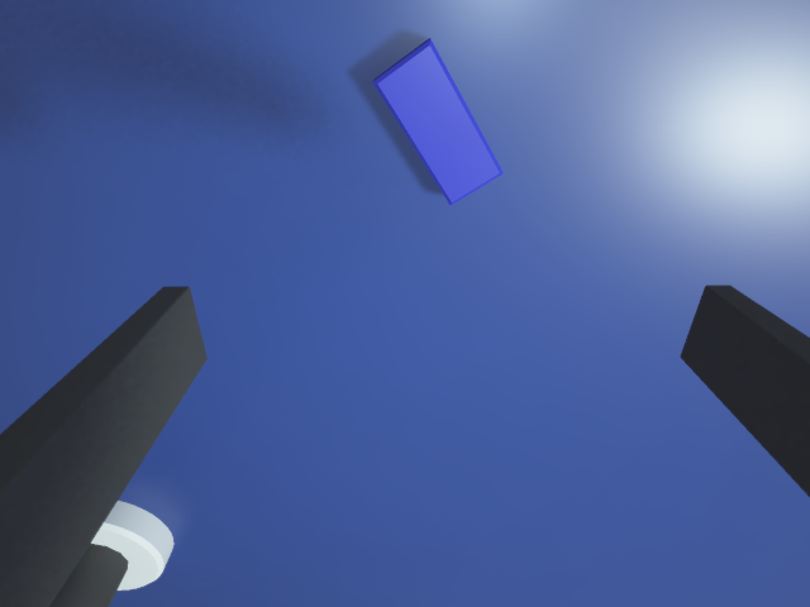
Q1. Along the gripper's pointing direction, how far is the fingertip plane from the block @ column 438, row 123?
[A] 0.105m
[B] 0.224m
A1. A

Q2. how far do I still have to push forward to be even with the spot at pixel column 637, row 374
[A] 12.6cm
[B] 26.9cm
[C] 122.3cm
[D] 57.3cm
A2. A

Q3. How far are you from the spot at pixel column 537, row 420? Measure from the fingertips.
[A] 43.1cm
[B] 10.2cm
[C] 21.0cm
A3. C

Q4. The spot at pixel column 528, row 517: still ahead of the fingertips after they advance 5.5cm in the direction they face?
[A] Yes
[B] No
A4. A

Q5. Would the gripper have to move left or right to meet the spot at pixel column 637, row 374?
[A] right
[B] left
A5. A

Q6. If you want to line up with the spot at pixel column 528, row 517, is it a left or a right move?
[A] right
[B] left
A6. A

